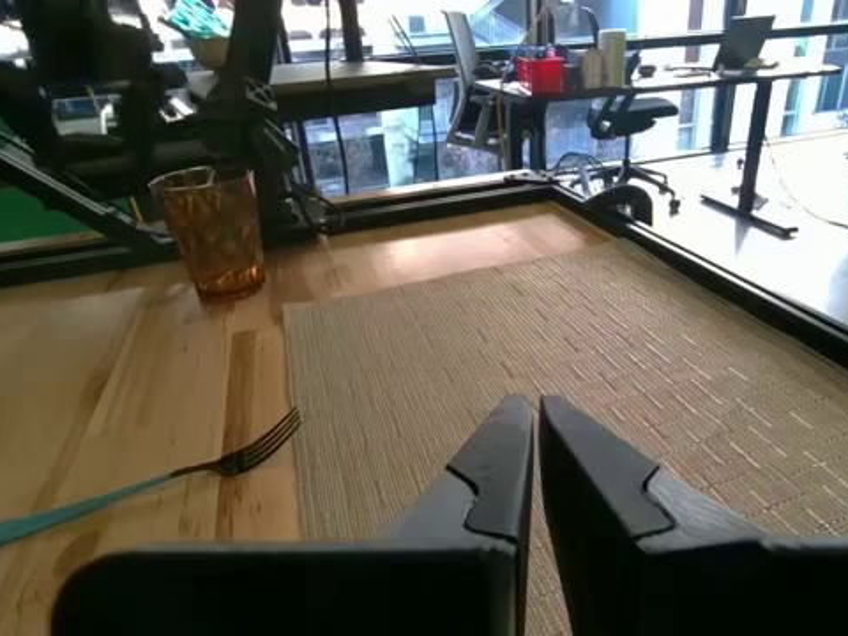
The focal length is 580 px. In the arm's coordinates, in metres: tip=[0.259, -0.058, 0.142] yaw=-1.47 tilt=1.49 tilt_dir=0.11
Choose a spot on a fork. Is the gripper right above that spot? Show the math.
Fork: pixel (142, 486)
Spot straight below the gripper: below the image
Error right in the image ≈ -0.214 m
Error up in the image ≈ 0.158 m
Image right, in the arm's axes = (cos(yaw), sin(yaw)) = (cos(-1.47), sin(-1.47)) = (0.101, -0.995)
Image up, in the arm's axes = (-sin(yaw), cos(yaw)) = (0.995, 0.101)
Move = error right × image right + error up × image up = -0.214 × (0.101, -0.995) + 0.158 × (0.995, 0.101) = (0.136, 0.229) m
Goal = tip + move = (0.259, -0.058) + (0.136, 0.229) = (0.395, 0.171) m
Length of the move = √(0.136² + 0.229²) = 0.266 m
Lined up (within 0.02 m)? 0.266 ≥ 0.02, so no
